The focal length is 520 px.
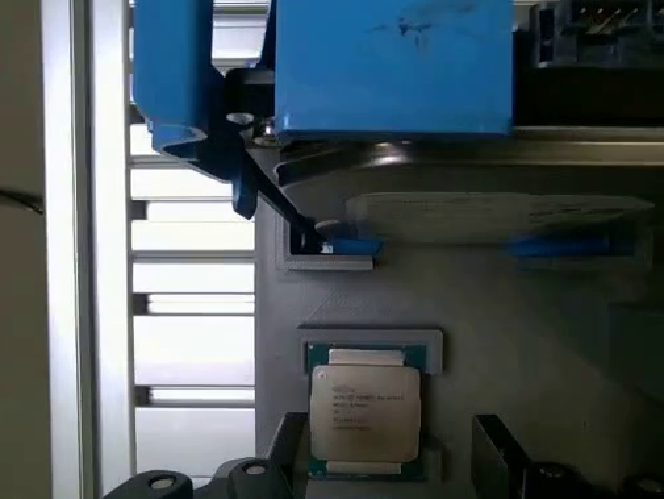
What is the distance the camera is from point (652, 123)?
5.9cm

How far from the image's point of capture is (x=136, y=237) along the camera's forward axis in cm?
21.8

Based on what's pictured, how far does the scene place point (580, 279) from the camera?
0.200m

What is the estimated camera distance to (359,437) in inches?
7.40

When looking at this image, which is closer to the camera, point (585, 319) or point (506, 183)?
point (506, 183)

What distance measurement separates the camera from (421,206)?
9.9 centimetres

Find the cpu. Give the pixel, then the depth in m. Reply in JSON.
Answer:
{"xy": [367, 410], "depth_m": 0.188}

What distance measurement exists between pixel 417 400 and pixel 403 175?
0.137m

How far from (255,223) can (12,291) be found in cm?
64.7

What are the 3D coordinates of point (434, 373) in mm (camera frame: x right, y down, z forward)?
(39, 47, 192)

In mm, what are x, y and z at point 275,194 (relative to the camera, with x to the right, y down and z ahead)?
(-11, -10, 100)

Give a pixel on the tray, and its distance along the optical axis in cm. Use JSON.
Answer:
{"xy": [547, 340], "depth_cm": 20.0}

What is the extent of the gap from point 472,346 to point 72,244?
16.8 centimetres

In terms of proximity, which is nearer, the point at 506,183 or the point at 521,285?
the point at 506,183

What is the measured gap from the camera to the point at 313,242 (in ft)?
0.612

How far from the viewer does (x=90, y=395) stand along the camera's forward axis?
0.710ft

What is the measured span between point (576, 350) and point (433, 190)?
0.496ft

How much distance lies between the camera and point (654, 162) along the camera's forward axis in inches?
2.46

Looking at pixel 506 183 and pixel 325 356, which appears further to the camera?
pixel 325 356
